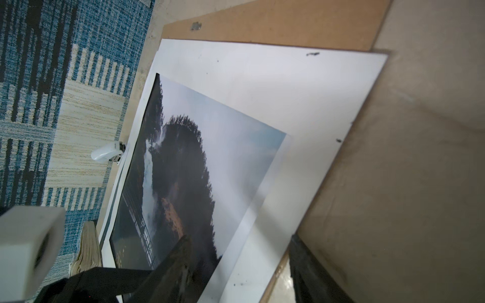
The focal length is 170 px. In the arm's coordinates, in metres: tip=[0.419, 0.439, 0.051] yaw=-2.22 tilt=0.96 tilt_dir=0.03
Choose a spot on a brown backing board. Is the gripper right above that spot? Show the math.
Brown backing board: at (337, 24)
Where the gripper would land: (264, 236)
Offset right in the picture: about 0.059 m
Offset up in the picture: about 0.118 m
Picture right, in the arm's axes = (cos(yaw), sin(yaw)) = (cos(-2.22), sin(-2.22)) = (-0.605, -0.797)
Picture up, in the arm's axes = (-sin(yaw), cos(yaw)) = (0.797, -0.605)
Move = offset right * picture right + offset up * picture up = 0.059 * (-0.605, -0.797) + 0.118 * (0.797, -0.605) = (0.058, -0.118) m
Target = tip + move = (0.419, 0.439) + (0.058, -0.118) = (0.477, 0.321) m
Length of the move = sqrt(0.058^2 + (-0.118)^2) = 0.131 m
Lined up (within 0.02 m)? 0.131 >= 0.02, so no
